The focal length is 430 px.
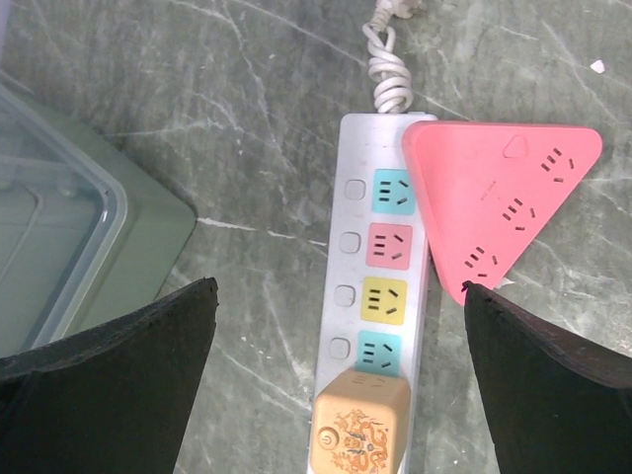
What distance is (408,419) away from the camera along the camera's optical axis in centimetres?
30.3

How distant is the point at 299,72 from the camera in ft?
1.28

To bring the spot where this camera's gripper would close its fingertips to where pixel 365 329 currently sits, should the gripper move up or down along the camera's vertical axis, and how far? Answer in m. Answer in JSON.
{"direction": "down", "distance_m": 0.053}

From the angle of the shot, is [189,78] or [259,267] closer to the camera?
[259,267]

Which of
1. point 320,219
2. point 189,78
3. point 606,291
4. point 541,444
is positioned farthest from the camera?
point 189,78

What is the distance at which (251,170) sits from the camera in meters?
0.41

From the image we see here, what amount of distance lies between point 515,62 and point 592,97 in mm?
63

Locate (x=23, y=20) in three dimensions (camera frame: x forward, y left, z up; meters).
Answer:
(0.526, 0.337, 0.251)

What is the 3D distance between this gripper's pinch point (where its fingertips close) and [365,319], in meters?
0.19

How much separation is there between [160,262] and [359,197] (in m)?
0.20

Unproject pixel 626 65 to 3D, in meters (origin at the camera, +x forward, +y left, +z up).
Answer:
(0.292, -0.229, 0.127)

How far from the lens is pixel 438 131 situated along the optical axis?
26.4cm

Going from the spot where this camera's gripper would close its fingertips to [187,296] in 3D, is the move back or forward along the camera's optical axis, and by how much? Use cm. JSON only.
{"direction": "back", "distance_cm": 2.1}

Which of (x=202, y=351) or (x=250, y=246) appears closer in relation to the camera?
(x=202, y=351)

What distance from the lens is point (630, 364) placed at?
0.07m

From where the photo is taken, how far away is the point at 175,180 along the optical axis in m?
0.44

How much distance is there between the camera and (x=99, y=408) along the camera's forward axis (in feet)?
0.28

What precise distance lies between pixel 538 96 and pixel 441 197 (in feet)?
0.42

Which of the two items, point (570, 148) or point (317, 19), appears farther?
point (317, 19)

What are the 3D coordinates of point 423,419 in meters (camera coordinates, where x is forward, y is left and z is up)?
(0.338, -0.087, -0.148)

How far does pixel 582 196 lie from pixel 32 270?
39.3 cm

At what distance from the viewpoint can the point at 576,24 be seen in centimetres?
30.6

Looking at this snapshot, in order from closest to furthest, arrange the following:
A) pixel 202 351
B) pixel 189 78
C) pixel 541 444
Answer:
pixel 541 444
pixel 202 351
pixel 189 78

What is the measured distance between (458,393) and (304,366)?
0.13 meters

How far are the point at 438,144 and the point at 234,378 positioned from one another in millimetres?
281

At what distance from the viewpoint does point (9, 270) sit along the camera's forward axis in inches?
11.40

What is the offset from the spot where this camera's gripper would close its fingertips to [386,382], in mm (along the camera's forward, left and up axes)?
(151, -43, -86)
